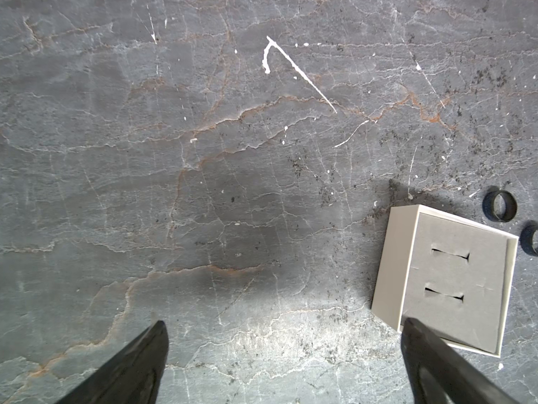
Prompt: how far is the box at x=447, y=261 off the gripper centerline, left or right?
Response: Approximately 104 mm right.

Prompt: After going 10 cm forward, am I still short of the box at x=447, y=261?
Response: No

